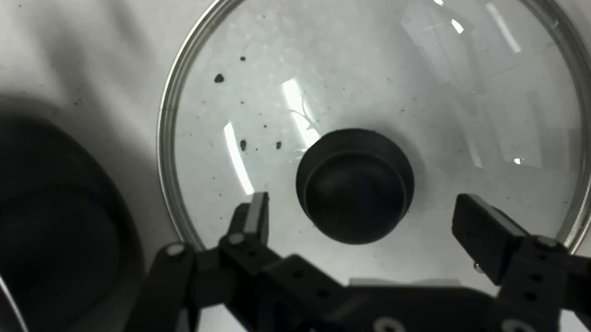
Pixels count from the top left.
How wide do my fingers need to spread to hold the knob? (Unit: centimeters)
6.1cm.

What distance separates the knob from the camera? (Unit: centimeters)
15.8cm.

